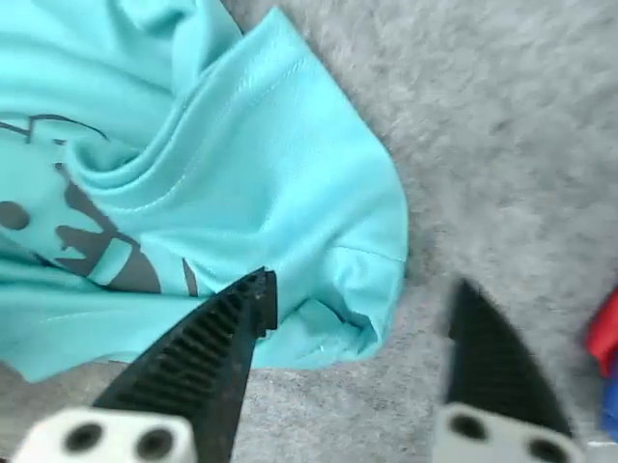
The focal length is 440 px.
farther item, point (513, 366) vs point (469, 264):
Point (469, 264).
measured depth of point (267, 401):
9.3 inches.
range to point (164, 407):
3.2 inches.
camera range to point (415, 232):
7.1 inches.
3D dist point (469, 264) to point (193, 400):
5.4 inches.
